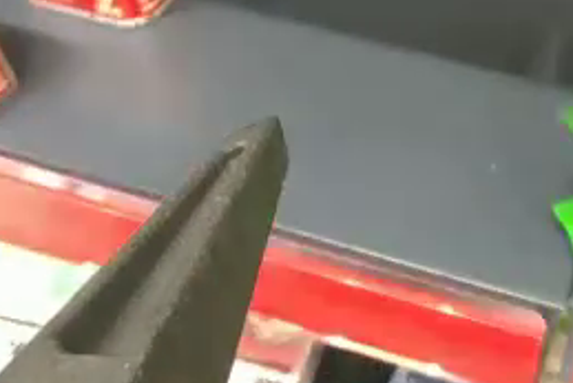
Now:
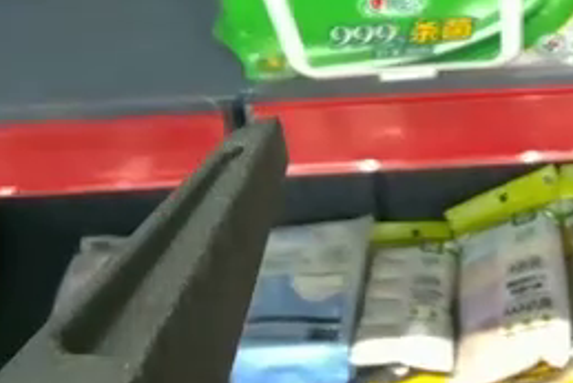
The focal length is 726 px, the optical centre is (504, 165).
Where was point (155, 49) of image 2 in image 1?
[469, 190]
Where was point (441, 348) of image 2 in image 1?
out of view
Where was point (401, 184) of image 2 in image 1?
out of view
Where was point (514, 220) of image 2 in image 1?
out of view
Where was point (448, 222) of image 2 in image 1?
out of view
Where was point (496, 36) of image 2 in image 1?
out of view
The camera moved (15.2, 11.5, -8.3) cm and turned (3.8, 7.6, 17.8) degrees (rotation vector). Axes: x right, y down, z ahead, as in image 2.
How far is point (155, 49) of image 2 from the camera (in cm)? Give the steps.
Same point in image 1: (469, 190)
Lens distortion: small
With the camera's turn undone = (469, 190) rotated by (-3.8, -7.6, -17.8) degrees = (389, 263)
Disparity in x = 389 - 155 = 234 px
Pixels from centre = 389 - 504 = -115 px
Depth = (focal length · move right - pixels from centre · move ahead) / disparity = (726 · 15.2 - (-115) · (-8.3)) / 234 = (11035.2 - 954.5) / 234 = 10080.7 / 234 = 43.1 cm
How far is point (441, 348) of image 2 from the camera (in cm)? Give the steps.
Same point in image 1: out of view, so can't triangulate
Estimated depth ≈ 73.5 cm
